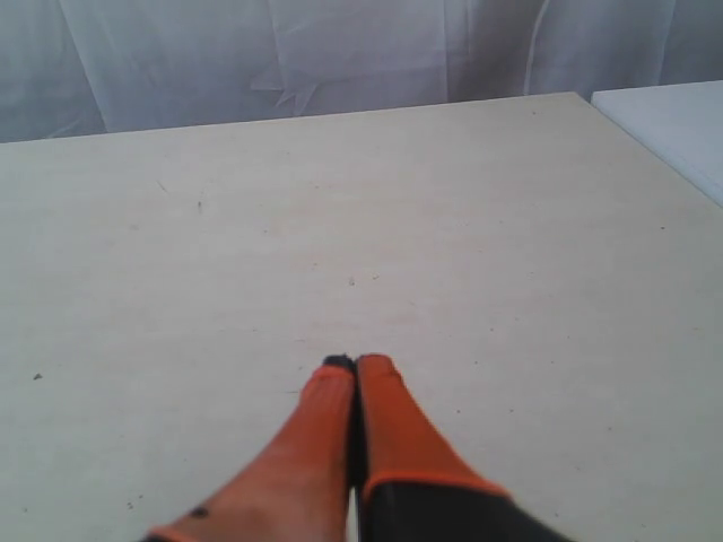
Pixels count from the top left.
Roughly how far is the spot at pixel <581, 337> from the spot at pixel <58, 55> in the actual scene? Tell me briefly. Roughly 69.4 cm.
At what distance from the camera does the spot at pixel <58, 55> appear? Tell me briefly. Approximately 70.6 cm.
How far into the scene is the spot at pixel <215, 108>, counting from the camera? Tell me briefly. Somewhere near 76.0 cm.
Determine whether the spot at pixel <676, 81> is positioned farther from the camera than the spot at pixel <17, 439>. yes
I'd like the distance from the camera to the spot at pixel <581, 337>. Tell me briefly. Estimated at 35.7 cm.
